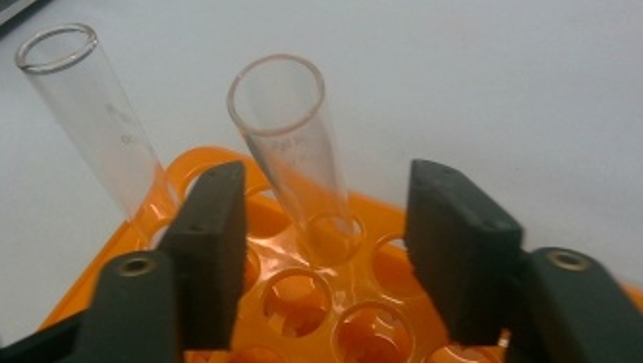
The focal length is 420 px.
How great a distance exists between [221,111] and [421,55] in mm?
113

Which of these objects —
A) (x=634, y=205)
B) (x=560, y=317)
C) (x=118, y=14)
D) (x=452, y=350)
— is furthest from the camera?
(x=118, y=14)

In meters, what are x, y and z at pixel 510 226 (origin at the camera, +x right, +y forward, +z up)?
(0.032, 0.073, -0.008)

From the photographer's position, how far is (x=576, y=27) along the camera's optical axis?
232 mm

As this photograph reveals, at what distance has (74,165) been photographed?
0.707 ft

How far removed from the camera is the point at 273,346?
0.105m

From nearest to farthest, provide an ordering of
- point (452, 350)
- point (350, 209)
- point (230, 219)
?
point (230, 219) < point (452, 350) < point (350, 209)

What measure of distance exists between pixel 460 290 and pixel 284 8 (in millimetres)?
241

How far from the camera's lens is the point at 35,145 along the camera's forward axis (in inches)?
8.95

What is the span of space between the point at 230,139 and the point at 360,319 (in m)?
0.132

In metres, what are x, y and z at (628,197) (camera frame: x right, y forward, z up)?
(0.120, 0.172, -0.007)

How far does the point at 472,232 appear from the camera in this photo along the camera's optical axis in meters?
0.074

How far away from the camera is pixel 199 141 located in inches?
8.48

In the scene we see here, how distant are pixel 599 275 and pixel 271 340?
0.073m

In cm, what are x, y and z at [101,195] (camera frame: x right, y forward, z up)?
(-11.0, 20.2, -0.7)

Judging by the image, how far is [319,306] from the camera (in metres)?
0.112

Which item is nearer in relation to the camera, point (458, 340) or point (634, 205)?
point (458, 340)

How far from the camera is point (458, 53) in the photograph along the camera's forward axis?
232mm

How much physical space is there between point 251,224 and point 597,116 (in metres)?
0.166

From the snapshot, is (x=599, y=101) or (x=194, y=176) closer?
(x=194, y=176)

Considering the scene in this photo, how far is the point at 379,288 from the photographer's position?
0.365 feet

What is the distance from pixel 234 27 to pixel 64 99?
20.7 centimetres

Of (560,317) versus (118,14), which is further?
(118,14)
